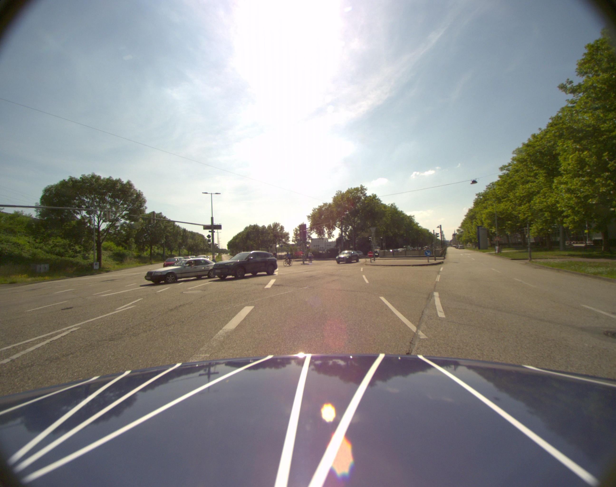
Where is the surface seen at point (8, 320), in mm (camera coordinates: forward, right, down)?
(6080, -8446, 2098)

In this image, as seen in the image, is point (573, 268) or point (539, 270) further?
point (539, 270)

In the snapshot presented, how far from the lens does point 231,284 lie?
11.2 meters

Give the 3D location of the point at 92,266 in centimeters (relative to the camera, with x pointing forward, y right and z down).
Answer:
(2710, -2715, 262)

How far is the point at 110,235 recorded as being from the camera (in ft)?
110

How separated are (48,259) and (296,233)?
3657 cm

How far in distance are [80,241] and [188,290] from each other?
95.0 ft

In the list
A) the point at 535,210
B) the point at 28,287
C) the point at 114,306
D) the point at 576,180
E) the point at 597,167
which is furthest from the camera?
the point at 535,210

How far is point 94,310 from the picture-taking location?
6.64m

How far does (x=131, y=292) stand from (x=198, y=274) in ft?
12.3

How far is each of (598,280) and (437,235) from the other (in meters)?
15.0

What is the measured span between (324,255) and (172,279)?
38390 mm

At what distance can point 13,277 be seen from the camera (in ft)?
57.8

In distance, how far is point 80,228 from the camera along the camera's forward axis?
27.9 metres

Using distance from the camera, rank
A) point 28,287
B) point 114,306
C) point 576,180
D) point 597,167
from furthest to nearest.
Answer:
point 28,287 > point 576,180 > point 597,167 > point 114,306

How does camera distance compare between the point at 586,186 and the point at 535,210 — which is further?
the point at 535,210

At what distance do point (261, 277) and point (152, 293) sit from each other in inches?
233

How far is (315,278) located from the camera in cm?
1230

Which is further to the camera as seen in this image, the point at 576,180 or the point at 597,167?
the point at 576,180

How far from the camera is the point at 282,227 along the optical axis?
5797cm

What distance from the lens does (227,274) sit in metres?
12.2

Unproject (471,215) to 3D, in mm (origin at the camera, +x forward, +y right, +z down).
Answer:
(71648, 53631, -9939)

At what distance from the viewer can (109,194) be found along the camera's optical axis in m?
32.8
